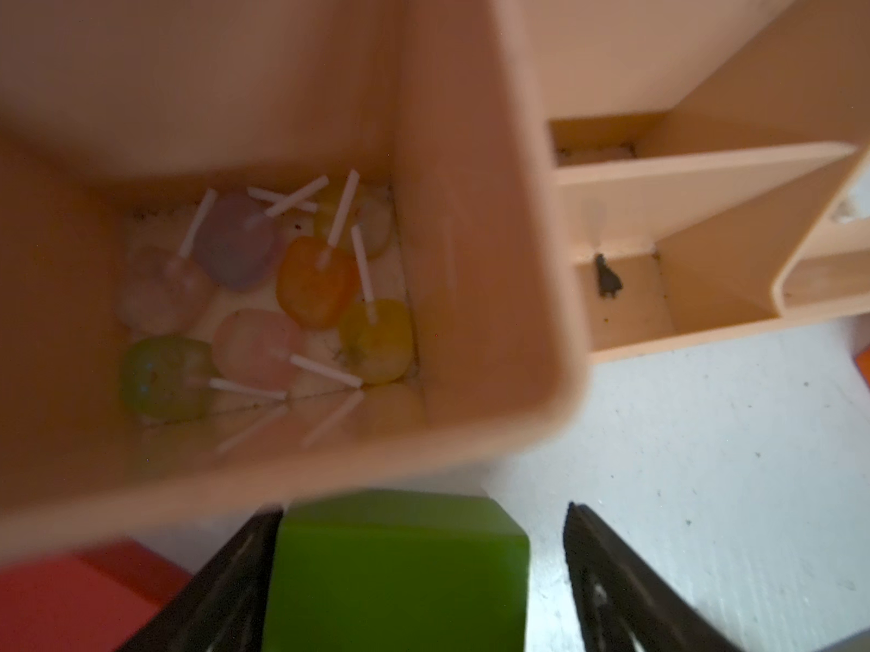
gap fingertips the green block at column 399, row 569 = 0.015 meters
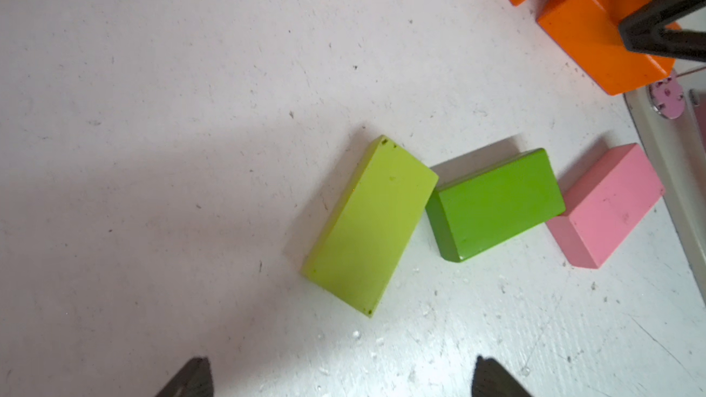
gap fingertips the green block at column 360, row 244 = 0.049 meters
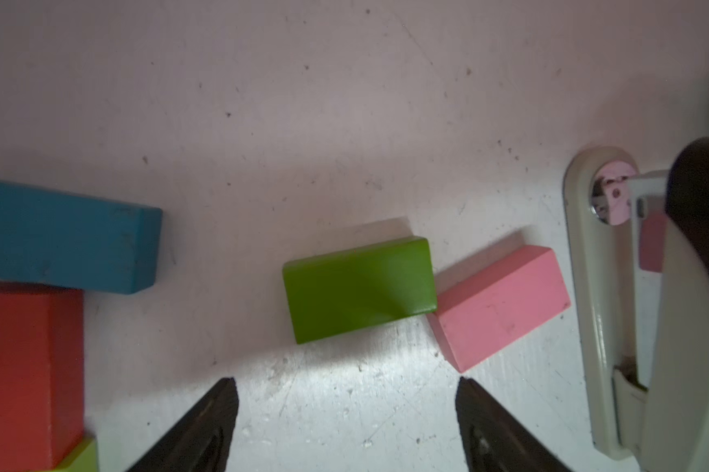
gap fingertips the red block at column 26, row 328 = 0.111 meters
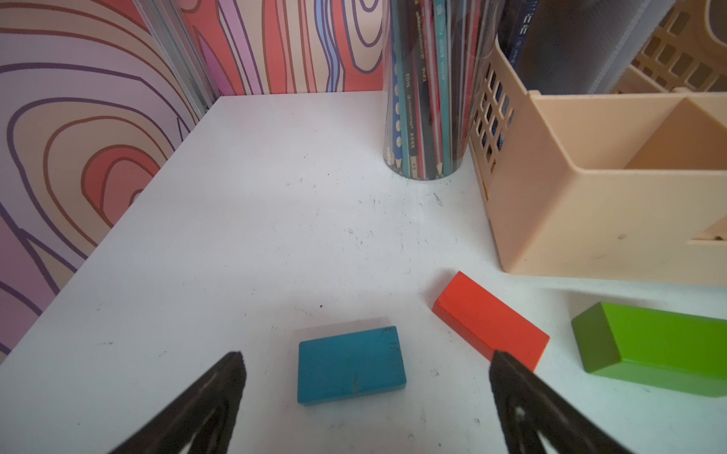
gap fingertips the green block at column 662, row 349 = 0.150 meters
